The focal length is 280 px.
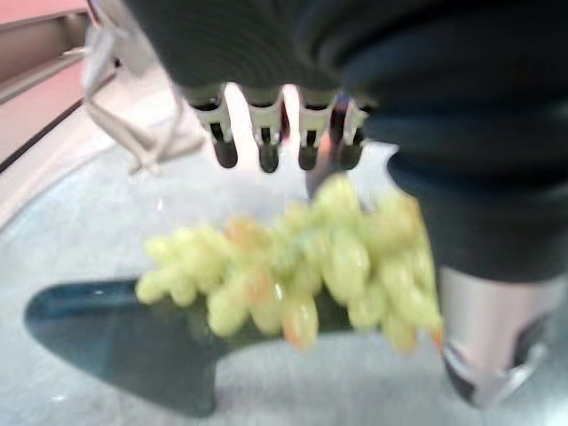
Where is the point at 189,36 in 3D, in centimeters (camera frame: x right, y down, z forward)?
(-2.4, -4.6, 6.7)

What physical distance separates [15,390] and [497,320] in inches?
11.10

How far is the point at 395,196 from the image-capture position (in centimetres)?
17.1

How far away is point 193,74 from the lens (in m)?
0.08

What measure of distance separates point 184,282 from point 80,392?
0.318 feet

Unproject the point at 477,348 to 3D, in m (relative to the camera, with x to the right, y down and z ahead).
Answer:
(0.059, 0.037, 0.088)

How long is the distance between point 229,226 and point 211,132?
2.39 inches

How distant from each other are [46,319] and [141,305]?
0.280 feet

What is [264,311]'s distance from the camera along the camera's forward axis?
150 mm

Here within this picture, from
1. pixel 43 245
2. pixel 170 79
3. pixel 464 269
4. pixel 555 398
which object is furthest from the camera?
pixel 43 245

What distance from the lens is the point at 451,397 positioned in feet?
0.52

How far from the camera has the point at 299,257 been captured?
0.15 metres

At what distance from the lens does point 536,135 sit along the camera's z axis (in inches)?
1.64

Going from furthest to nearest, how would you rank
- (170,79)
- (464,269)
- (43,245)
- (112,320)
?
(43,245)
(112,320)
(170,79)
(464,269)

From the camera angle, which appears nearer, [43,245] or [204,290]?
[204,290]

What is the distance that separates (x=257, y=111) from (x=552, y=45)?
0.419ft

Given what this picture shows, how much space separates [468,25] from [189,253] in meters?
0.18

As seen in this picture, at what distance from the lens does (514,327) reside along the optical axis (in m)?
0.08

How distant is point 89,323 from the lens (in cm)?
21.7

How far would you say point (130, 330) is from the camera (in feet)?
0.68

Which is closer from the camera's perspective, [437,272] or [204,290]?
[437,272]

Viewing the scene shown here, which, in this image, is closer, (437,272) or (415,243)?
(437,272)

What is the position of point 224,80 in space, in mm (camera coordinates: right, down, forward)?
(-20, -45, 84)
